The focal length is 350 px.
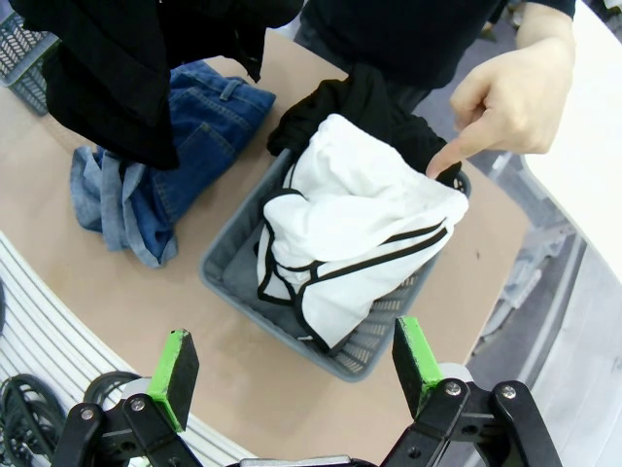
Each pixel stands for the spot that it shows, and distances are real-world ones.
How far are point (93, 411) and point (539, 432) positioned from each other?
12.5cm

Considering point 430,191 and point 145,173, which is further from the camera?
point 145,173

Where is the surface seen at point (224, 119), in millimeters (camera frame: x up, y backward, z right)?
(178, -483, -125)

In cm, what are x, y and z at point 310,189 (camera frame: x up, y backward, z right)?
(6.3, -42.1, -0.1)

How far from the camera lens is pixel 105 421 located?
0.081 metres

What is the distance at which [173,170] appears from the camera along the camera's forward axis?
1.467 ft

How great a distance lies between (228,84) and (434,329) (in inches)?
19.44

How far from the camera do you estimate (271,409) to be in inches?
18.03

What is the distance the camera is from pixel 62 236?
18.00 inches

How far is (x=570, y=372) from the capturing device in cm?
123.0

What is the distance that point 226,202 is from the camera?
0.508m

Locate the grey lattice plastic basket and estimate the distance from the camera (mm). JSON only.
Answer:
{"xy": [371, 361], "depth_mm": 369}

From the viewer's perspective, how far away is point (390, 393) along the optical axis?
0.486 meters

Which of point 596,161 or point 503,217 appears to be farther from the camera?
point 596,161

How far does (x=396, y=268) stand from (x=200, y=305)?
269 millimetres

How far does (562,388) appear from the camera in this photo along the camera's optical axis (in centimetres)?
120.9

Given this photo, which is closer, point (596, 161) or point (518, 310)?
point (596, 161)

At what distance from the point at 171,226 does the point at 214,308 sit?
130 millimetres
